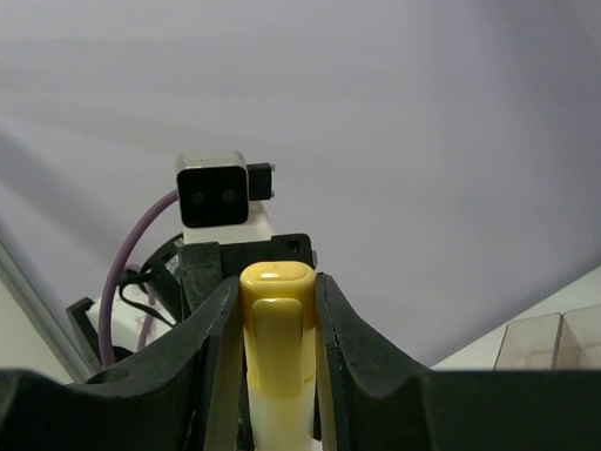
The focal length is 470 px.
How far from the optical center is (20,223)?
770 mm

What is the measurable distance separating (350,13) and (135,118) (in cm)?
38.6

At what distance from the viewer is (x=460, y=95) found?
768 millimetres

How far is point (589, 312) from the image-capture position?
24.18 inches

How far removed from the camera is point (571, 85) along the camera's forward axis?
0.770 m

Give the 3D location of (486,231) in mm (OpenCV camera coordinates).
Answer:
(322, 11, 804)

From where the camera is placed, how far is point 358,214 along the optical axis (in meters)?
0.793

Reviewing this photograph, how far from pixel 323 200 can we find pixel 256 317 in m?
0.661

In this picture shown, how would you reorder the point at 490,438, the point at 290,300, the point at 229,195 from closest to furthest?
the point at 490,438 < the point at 290,300 < the point at 229,195

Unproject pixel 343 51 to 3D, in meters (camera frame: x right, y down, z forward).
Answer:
(0.069, -0.282, 0.751)

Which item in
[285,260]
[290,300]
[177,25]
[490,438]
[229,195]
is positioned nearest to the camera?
[490,438]

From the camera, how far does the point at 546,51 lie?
0.761 meters

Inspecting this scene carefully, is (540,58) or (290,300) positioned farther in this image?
(540,58)

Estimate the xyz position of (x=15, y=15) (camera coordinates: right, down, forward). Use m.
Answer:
(-0.451, -0.332, 0.725)

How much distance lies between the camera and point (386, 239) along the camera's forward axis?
0.801 metres

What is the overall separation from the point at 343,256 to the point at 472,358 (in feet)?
0.881

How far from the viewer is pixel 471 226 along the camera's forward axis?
0.801m

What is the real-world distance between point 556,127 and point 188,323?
83.7 cm

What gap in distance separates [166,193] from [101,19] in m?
0.291

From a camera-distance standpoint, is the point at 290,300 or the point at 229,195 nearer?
the point at 290,300

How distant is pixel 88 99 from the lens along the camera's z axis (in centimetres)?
74.6

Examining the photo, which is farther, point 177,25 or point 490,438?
point 177,25

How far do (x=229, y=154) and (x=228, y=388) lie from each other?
19.4 cm
